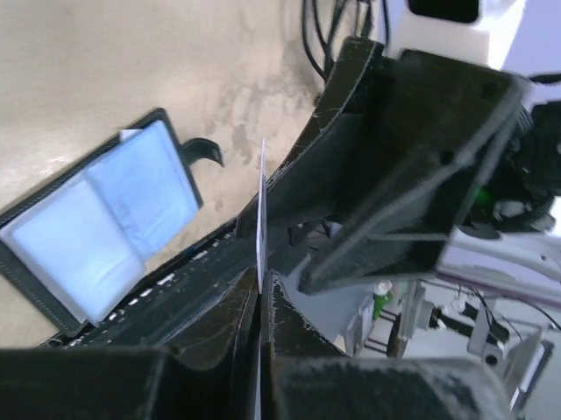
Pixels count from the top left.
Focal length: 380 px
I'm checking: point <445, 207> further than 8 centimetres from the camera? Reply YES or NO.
YES.
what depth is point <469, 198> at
17.4 centimetres.
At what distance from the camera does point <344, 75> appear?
19.7 centimetres.
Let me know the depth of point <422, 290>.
132.4 centimetres.
